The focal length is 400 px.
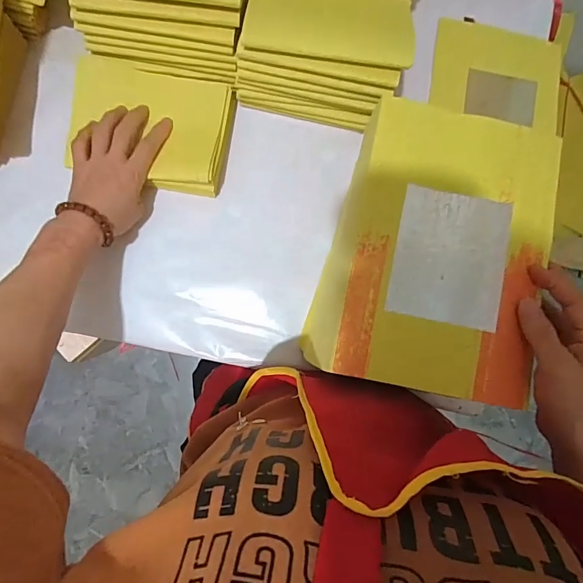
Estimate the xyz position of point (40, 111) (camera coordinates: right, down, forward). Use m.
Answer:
(-0.292, -0.209, 0.462)

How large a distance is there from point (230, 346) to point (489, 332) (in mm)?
266

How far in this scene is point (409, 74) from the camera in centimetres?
49.2

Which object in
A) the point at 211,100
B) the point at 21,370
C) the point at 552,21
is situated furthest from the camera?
the point at 552,21

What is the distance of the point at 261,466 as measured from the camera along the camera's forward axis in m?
0.196

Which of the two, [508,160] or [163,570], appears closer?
[163,570]

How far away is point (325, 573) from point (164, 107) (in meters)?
0.452

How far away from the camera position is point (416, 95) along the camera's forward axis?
0.485 metres

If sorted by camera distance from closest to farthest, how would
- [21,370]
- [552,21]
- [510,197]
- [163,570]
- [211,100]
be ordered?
1. [163,570]
2. [21,370]
3. [510,197]
4. [211,100]
5. [552,21]

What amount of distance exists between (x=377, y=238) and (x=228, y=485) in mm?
207

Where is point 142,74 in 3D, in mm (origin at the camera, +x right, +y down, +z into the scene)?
(-163, -238, 436)

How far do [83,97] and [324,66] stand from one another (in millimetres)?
260

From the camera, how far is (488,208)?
1.036 feet

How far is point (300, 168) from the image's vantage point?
485 mm

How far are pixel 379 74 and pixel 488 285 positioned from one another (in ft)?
0.740

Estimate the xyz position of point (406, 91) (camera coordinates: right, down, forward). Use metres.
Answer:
(0.142, -0.246, 0.489)

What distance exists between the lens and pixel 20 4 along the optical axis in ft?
1.372

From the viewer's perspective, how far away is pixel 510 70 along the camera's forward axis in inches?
19.84

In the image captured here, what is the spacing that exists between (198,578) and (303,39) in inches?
20.92

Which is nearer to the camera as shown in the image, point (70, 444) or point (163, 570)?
point (163, 570)

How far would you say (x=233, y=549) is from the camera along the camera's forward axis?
0.161 m

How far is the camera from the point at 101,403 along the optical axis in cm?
129.6
